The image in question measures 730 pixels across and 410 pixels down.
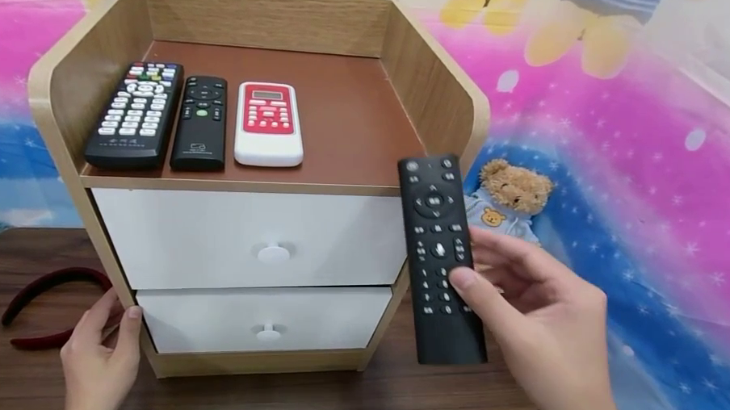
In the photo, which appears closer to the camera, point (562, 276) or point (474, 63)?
point (562, 276)

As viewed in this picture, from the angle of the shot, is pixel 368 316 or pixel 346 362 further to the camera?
pixel 346 362

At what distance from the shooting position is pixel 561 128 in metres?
0.787

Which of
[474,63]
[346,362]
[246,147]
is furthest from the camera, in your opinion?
[474,63]

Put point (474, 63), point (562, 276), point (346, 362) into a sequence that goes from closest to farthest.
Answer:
point (562, 276) < point (346, 362) < point (474, 63)

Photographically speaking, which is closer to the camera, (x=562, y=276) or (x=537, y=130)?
(x=562, y=276)

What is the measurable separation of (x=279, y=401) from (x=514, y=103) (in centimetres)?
66.6

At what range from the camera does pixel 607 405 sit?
0.805 feet

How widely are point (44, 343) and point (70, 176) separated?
1.398ft

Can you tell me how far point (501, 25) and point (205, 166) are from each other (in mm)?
554

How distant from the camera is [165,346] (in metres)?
0.459

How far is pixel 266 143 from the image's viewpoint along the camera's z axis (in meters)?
0.322

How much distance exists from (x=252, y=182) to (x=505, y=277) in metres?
0.204

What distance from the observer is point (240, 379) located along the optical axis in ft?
1.806

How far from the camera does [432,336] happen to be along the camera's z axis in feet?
0.889

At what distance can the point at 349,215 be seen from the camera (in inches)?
14.30

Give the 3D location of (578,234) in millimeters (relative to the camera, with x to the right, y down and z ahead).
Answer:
(362, 59, 740)

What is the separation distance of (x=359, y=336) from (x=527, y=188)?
468mm

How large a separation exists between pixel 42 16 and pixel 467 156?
568 millimetres

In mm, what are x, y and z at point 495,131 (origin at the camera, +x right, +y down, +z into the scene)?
(236, -148, 792)

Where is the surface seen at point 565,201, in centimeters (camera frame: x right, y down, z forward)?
(36.4, -0.5, 79.3)

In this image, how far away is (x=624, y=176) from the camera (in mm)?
656

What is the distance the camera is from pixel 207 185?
295 millimetres
